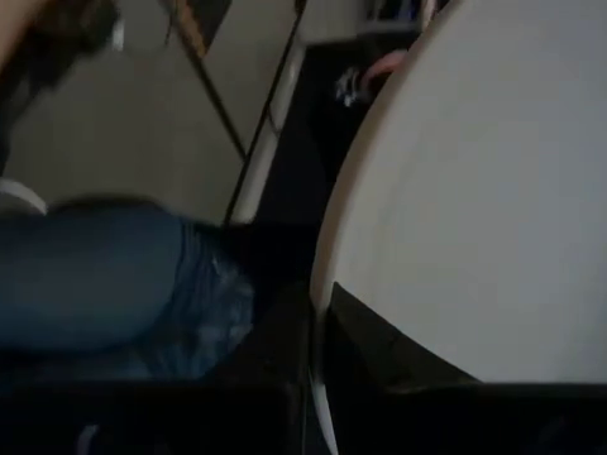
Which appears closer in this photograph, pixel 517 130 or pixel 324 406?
pixel 324 406

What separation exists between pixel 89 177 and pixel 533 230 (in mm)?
1535

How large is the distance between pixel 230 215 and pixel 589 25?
7.872 ft

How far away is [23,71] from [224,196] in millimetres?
2159

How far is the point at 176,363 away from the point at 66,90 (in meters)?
1.09

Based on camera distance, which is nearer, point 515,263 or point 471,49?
point 471,49

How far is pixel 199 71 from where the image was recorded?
6.703 ft

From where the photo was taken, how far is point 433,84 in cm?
10.8

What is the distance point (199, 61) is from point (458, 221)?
2.15m

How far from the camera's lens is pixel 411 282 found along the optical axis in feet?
0.43

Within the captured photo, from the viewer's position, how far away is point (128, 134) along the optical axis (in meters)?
1.59

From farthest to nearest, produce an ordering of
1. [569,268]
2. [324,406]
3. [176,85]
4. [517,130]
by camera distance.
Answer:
[176,85] → [569,268] → [517,130] → [324,406]

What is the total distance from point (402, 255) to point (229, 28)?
8.253 ft

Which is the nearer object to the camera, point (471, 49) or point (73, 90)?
point (471, 49)

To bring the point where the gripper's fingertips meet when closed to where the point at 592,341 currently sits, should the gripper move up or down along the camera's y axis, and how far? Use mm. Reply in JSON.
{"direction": "down", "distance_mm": 28}

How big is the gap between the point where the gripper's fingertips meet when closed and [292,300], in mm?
21

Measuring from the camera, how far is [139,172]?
167.8cm

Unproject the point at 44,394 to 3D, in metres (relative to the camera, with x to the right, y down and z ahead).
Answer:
(-0.022, 0.014, 0.033)

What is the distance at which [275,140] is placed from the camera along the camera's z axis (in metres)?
2.79

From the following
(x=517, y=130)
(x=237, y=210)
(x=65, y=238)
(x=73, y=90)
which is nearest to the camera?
(x=517, y=130)

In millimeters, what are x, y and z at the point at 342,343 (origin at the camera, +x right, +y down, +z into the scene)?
(7, 22, 77)

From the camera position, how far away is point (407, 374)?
0.06 meters

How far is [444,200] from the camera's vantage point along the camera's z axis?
0.13 metres

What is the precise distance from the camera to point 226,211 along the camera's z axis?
8.101 ft

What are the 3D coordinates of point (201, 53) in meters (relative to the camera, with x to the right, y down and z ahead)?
(-0.521, -0.885, 2.060)

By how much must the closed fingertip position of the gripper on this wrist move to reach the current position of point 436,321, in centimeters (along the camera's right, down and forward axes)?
(4.2, 1.2, 3.2)

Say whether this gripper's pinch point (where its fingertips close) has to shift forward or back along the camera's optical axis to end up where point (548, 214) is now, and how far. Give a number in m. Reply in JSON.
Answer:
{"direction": "forward", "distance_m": 0.038}
